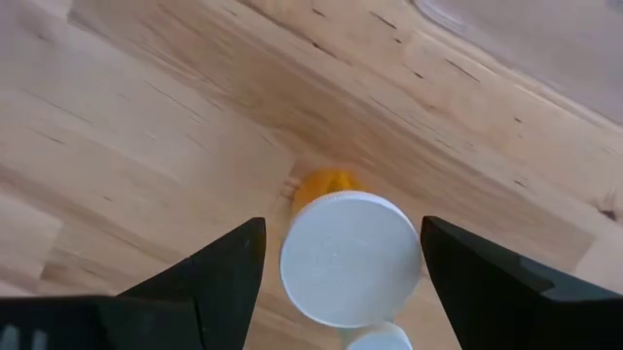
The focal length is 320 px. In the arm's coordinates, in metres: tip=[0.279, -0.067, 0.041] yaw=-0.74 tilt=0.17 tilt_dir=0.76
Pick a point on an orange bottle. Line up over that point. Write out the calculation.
Orange bottle: pixel (349, 255)
Where the gripper would land: (348, 228)
Gap right in the image ≈ -0.002 m
Gap up in the image ≈ -0.003 m
Image right, in the arm's axes = (cos(yaw), sin(yaw)) = (cos(-0.74), sin(-0.74)) = (0.738, -0.674)
Image up, in the arm's axes = (-sin(yaw), cos(yaw)) = (0.674, 0.738)
Move = gap right · image right + gap up · image up = -0.002 · (0.738, -0.674) + (-0.003) · (0.674, 0.738) = (-0.003, -0.001) m
Goal = tip + move = (0.279, -0.067) + (-0.003, -0.001) = (0.276, -0.068) m
Distance to move = √((-0.003)² + (-0.001)²) = 0.003 m
Lined up already (within 0.02 m)? 0.003 < 0.02, so yes
